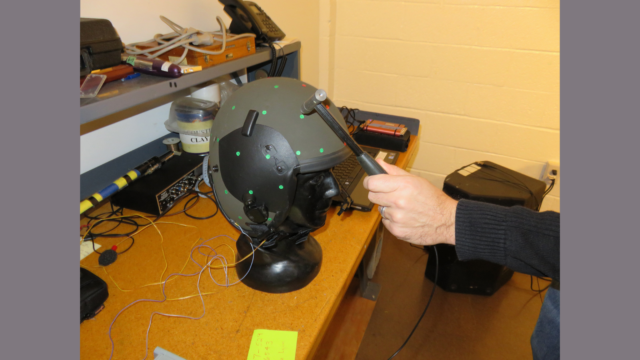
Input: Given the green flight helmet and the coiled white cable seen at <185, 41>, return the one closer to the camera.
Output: green flight helmet
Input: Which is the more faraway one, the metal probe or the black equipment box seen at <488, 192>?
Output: black equipment box
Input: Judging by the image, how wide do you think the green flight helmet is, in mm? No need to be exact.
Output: 281
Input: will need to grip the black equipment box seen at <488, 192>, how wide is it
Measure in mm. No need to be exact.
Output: 383
